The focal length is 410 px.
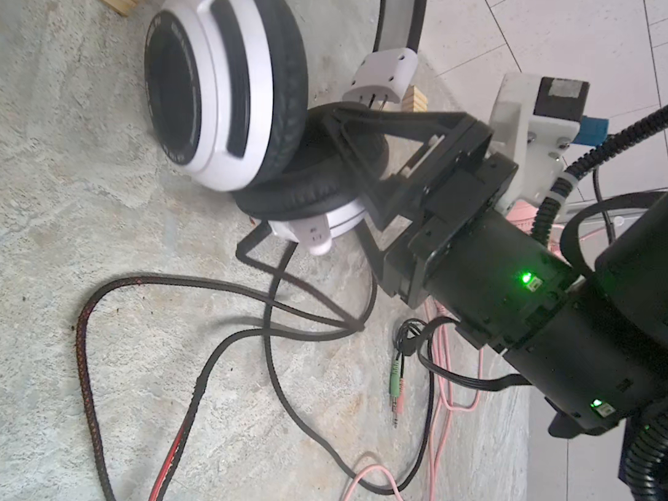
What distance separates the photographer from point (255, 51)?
7.24 inches

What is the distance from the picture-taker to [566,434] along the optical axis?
9.32 inches

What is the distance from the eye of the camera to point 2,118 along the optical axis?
0.581 ft

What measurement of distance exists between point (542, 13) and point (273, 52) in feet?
1.527

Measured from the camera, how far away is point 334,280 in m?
0.372

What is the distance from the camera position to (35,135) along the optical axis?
0.188 metres

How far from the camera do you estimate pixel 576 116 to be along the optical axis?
0.270 m

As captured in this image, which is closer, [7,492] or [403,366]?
[7,492]

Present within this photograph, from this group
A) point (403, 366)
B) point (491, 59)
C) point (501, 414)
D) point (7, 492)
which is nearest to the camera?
point (7, 492)

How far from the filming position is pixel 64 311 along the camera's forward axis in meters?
0.189

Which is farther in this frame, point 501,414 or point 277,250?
point 501,414

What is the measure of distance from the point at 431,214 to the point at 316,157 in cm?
7.2

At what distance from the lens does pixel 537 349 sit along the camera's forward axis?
0.749 feet

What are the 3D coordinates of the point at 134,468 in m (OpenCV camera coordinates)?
(-0.113, 0.115, 0.209)

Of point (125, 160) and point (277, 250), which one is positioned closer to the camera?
point (125, 160)

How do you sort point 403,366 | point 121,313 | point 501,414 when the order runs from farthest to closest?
point 501,414 > point 403,366 > point 121,313

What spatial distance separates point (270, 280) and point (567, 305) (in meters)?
0.183

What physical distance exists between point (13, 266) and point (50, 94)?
0.085 meters

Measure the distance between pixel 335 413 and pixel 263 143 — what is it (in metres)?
0.244

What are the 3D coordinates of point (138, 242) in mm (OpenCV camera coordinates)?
(-115, -4, 226)

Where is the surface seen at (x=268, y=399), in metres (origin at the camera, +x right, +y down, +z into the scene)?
(-0.050, 0.105, 0.296)

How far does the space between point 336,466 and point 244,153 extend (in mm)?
273

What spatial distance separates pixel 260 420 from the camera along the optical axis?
0.943 ft
